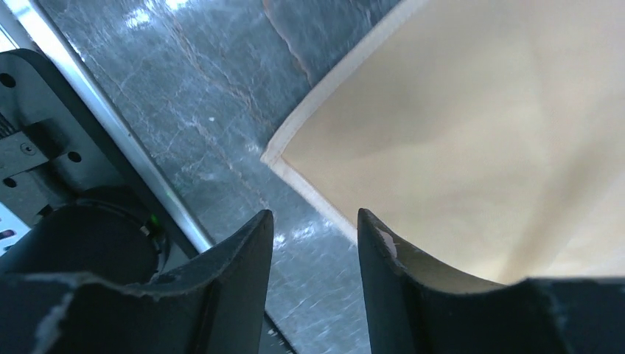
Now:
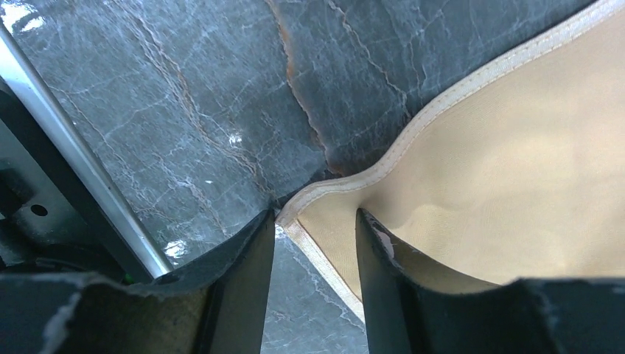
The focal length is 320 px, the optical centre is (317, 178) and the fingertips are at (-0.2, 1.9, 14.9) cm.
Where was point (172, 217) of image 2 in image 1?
[185, 159]
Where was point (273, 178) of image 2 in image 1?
[266, 109]
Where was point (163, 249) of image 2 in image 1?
[181, 192]
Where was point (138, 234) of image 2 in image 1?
[158, 178]
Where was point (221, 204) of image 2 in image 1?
[225, 140]
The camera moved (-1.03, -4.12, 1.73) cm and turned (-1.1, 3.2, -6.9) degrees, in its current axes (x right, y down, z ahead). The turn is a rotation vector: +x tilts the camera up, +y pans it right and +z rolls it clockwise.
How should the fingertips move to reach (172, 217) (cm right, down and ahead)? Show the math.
Match in image 1: (185, 159)
Lens distortion: small
Corrected for the turn = (185, 159) rotated by (1.1, -3.2, 6.9) degrees = (167, 135)
Disparity in y = 135 − 217 = -82 px
Pixels from centre = 135 − 178 = -43 px
Depth = (focal length × move down − pixels from centre × move ahead) ÷ disparity = (320 × (-4.12) − (-43) × 1.73) ÷ (-82) = (-1318.4 − (-74.39)) ÷ (-82) = -1244.01 ÷ (-82) = 15.2 cm
Right of the camera = (x − centre x) × depth ÷ focal length = (172 − 317) × 15.2 ÷ 320 = -6.9 cm
Down from the camera = (y − centre y) × depth ÷ focal length = (217 − 178) × 15.2 ÷ 320 = 1.9 cm
From the fingertips = (right, down, depth) − fingertips = (-6.9, 1.9, 15.2) − (-0.2, 1.9, 14.9) = (-6.7, 0.0, 0.3) cm
Would closing now pinch that exact spot? no
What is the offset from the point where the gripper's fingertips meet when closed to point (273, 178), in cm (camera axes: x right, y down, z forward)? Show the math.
Match in image 1: (266, 109)
Lens distortion: small
Corrected for the turn = (266, 109) rotated by (1.1, -3.2, 6.9) degrees = (256, 95)
Disparity in y = 95 − 178 = -83 px
Pixels from centre = 95 − 178 = -83 px
Depth = (focal length × move down − pixels from centre × move ahead) ÷ disparity = (320 × (-4.12) − (-83) × 1.73) ÷ (-83) = (-1318.4 − (-143.59)) ÷ (-83) = -1174.81 ÷ (-83) = 14.2 cm
Right of the camera = (x − centre x) × depth ÷ focal length = (273 − 317) × 14.2 ÷ 320 = -2.0 cm
Down from the camera = (y − centre y) × depth ÷ focal length = (178 − 178) × 14.2 ÷ 320 = 0.0 cm
From the fingertips = (right, down, depth) − fingertips = (-2.0, 0.0, 14.2) − (-0.2, 1.9, 14.9) = (-1.8, -1.9, -0.7) cm
Would closing now pinch that exact spot? maybe
